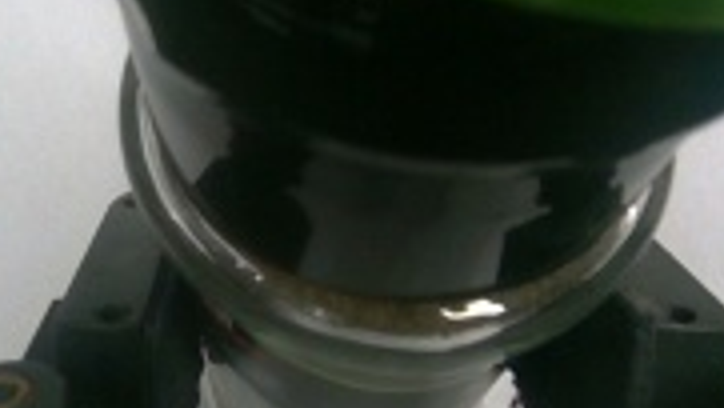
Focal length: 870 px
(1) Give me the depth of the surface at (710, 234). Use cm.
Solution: Approximately 15.3 centimeters
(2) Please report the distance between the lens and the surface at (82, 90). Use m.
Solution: Approximately 0.156 meters
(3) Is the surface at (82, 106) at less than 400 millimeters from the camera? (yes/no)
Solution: Yes
